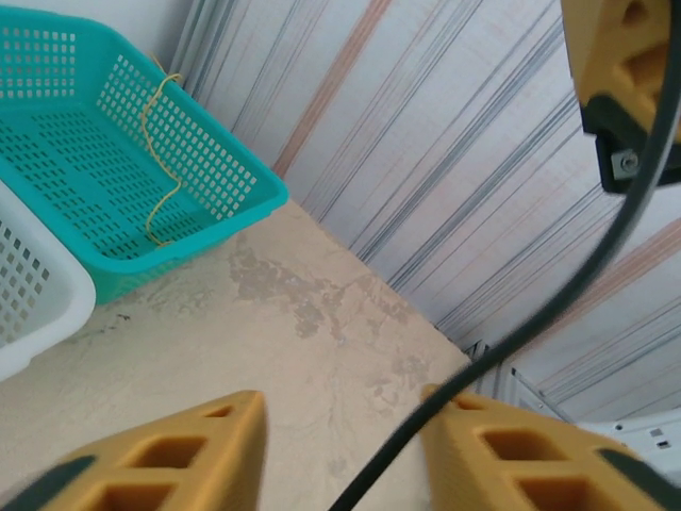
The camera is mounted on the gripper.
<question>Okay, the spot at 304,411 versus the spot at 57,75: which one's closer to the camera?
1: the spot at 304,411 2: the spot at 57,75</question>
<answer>1</answer>
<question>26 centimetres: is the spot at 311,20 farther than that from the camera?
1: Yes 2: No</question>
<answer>1</answer>
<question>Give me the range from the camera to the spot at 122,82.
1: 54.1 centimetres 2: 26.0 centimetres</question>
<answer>1</answer>
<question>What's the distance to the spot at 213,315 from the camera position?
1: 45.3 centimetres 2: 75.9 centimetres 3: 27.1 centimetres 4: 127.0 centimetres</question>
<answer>1</answer>
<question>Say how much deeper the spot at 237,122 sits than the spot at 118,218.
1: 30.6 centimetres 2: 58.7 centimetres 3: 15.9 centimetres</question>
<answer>1</answer>
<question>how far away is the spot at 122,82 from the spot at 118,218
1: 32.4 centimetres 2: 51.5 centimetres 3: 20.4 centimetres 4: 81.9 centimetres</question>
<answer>3</answer>
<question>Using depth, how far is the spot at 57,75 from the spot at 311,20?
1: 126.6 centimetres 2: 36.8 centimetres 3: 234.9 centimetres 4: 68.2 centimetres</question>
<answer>2</answer>
